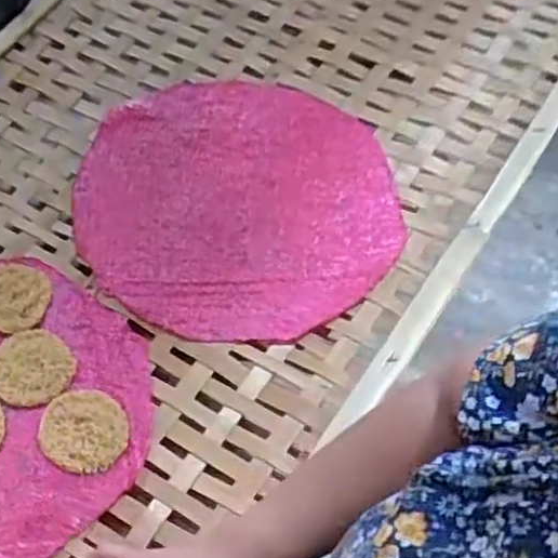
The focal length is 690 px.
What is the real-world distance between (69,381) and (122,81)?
0.412 meters

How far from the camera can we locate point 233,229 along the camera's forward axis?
754 millimetres

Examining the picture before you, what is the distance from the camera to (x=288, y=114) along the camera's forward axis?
0.837 metres

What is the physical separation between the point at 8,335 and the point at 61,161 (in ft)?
0.768

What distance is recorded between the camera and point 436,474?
0.329 m

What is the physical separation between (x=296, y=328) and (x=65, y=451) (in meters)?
0.253

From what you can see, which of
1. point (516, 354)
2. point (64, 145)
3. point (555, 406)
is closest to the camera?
point (555, 406)

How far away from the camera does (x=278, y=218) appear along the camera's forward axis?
2.526 feet

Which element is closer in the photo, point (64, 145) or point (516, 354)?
point (516, 354)

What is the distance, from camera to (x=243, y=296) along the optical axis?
704 mm

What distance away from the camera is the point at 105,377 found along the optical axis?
624 millimetres

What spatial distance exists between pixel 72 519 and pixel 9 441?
95 millimetres

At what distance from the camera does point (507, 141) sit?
2.820 feet

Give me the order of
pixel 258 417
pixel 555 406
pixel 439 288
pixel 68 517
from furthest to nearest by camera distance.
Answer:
1. pixel 439 288
2. pixel 258 417
3. pixel 68 517
4. pixel 555 406

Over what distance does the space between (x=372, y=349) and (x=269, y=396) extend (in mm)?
110

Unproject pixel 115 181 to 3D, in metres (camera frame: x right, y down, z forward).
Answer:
(-0.183, -0.107, 0.781)

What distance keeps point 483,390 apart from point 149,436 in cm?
31.7

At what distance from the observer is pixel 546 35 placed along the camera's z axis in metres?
0.960

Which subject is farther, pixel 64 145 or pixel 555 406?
pixel 64 145

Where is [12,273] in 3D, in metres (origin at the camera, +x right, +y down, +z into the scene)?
(-0.265, -0.009, 0.668)

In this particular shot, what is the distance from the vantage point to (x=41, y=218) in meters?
0.732

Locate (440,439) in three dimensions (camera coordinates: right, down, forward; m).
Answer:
(0.104, 0.108, 0.477)

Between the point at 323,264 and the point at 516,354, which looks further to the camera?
the point at 323,264
